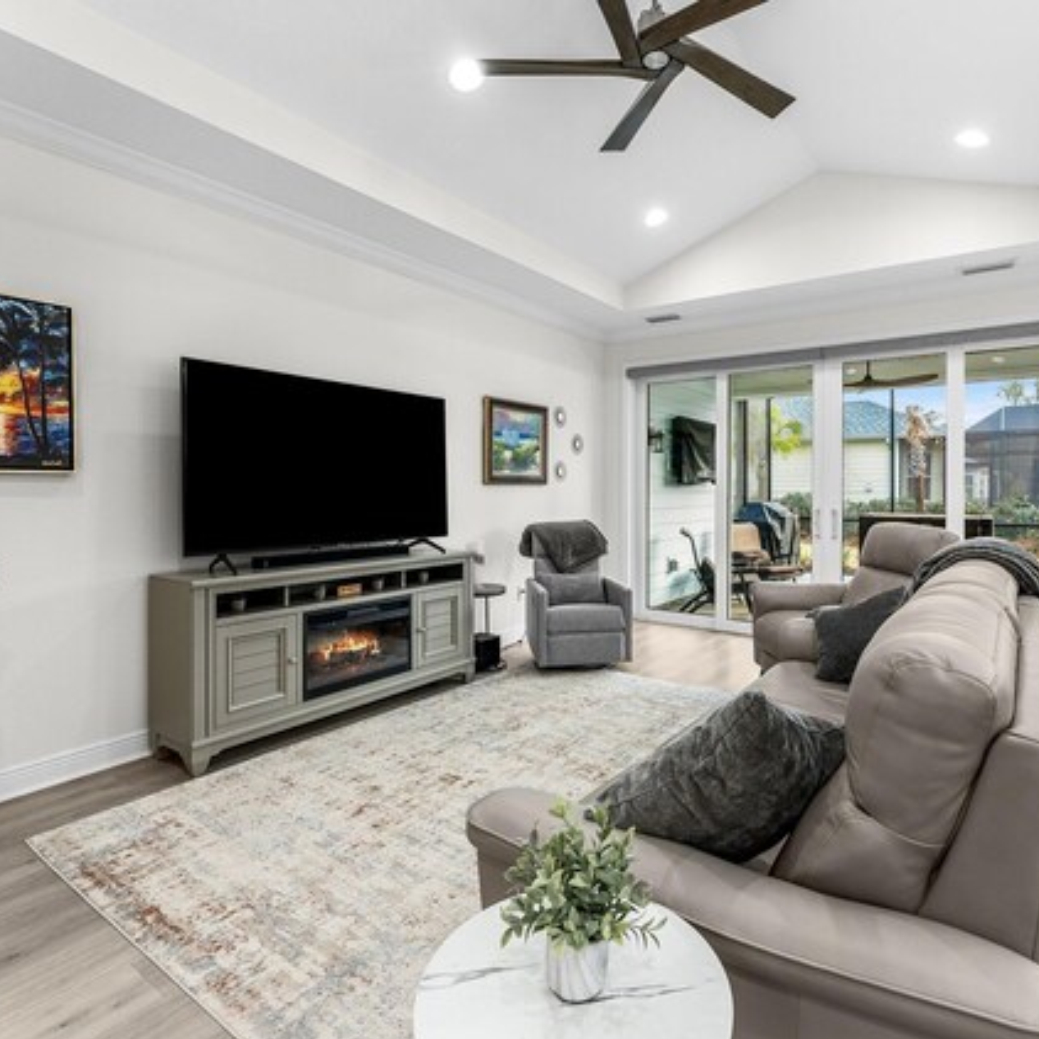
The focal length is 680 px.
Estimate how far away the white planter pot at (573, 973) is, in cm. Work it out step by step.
Opposite edges: (544, 973), (608, 973)
Real span ~ 8.5 cm
Span in the image = 608 - 544 = 64 px
Distance = focal length * real span / span in the image = 680 * 8.5 / 64 = 90.3 cm
